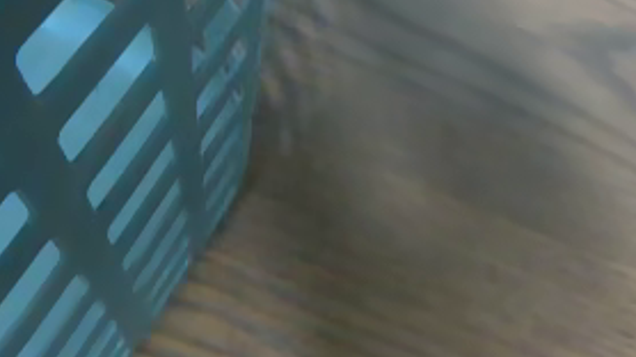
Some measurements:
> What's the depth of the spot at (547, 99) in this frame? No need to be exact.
It's about 36 centimeters away.
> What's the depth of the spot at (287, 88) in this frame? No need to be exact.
It's about 36 centimeters away.
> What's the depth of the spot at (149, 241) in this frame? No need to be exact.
It's about 24 centimeters away.
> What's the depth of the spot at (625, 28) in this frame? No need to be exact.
It's about 38 centimeters away.
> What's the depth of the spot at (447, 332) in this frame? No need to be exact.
It's about 31 centimeters away.
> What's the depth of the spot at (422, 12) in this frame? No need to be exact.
It's about 38 centimeters away.
